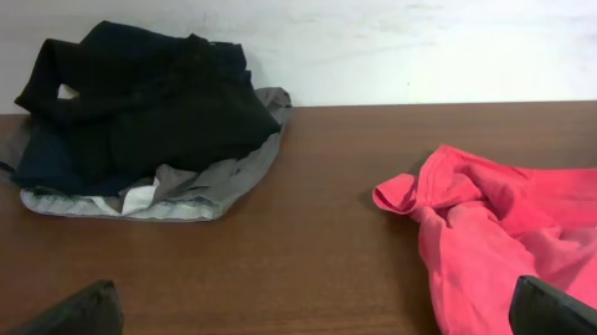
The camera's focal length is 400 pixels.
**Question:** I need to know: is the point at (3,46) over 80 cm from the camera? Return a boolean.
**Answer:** false

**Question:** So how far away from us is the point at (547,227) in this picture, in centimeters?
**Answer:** 33.6

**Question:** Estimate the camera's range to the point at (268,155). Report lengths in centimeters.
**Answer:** 47.0

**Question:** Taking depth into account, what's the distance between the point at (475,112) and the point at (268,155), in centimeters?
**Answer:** 32.5

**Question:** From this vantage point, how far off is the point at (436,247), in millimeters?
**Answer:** 296

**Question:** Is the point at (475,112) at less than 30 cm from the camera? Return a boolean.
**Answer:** false

